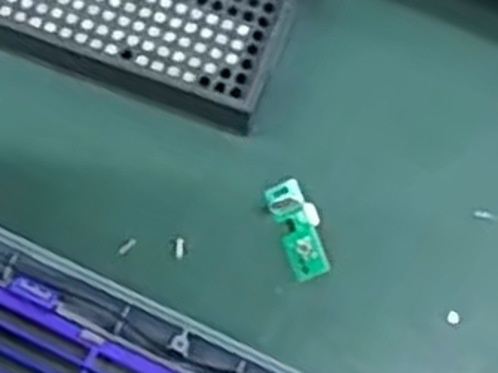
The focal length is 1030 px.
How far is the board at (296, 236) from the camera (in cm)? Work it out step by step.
Endpoints: (279, 182), (319, 278)
Physical size: about 3.6 cm
Apparent size = sqrt((319 - 279)^2 + (278 - 182)^2) = 104 px
Distance from the camera = focal length * physical size / apparent size = 1030 * 3.6 / 104 = 35.7 cm
